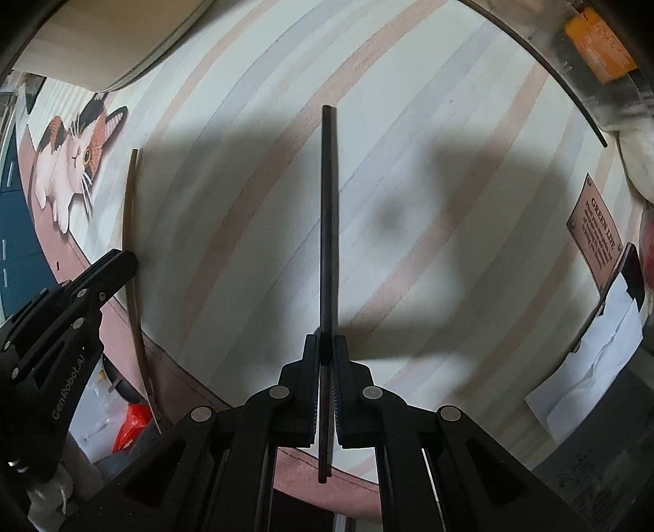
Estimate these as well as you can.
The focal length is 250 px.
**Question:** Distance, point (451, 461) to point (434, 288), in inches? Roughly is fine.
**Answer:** They're about 3 inches apart.

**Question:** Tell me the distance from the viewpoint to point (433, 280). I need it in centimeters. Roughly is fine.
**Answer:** I'd say 11 centimeters.

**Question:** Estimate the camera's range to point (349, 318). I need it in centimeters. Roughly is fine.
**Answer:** Roughly 12 centimeters from the viewpoint.

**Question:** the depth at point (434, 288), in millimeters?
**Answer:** About 115 millimeters from the camera.

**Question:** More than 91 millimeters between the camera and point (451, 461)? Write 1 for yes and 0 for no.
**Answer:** 0

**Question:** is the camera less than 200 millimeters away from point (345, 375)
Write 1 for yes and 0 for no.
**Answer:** 1

